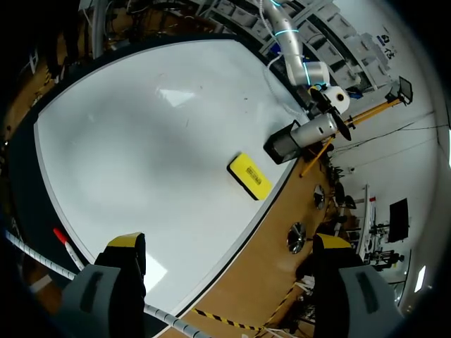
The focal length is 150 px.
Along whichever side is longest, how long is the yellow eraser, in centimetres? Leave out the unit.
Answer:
11.1
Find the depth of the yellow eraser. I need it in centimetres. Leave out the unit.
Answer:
31.4
